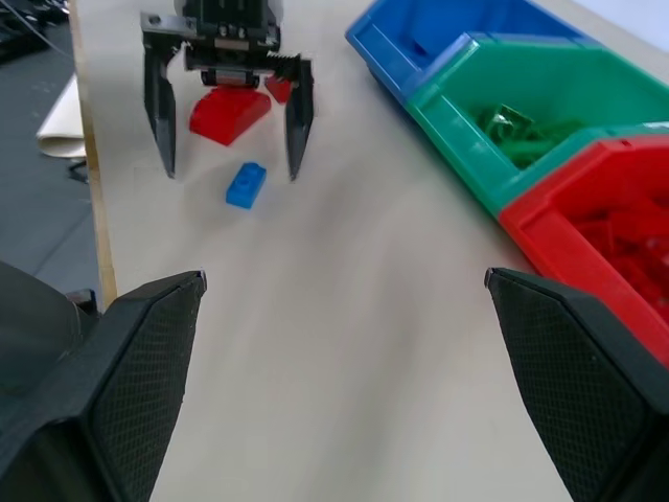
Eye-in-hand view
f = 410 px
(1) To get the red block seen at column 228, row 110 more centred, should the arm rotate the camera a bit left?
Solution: yes
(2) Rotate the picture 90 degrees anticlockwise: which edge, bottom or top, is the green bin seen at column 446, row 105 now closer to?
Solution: top
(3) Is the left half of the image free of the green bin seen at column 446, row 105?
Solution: yes
